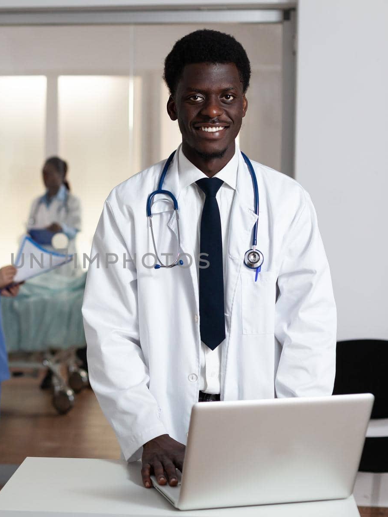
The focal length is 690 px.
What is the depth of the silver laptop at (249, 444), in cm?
106.8
